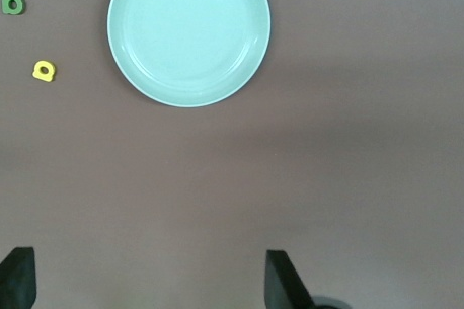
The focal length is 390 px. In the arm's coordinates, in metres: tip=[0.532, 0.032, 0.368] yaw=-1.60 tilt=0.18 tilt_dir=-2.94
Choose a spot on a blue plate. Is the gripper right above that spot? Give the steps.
Blue plate: pixel (189, 13)
Where the gripper would land: (156, 82)
Error right in the picture ≈ 0.045 m
Error up in the picture ≈ 0.085 m
Picture right, in the arm's axes = (cos(yaw), sin(yaw)) = (cos(-1.60), sin(-1.60)) = (-0.029, -1.000)
Picture up, in the arm's axes = (-sin(yaw), cos(yaw)) = (1.000, -0.029)
Move = error right * picture right + error up * picture up = 0.045 * (-0.029, -1.000) + 0.085 * (1.000, -0.029) = (0.084, -0.047) m
Target = tip + move = (0.532, 0.032) + (0.084, -0.047) = (0.616, -0.015) m
Distance to move = sqrt(0.084^2 + (-0.047)^2) = 0.096 m
Lined up (within 0.02 m)? 0.096 >= 0.02, so no
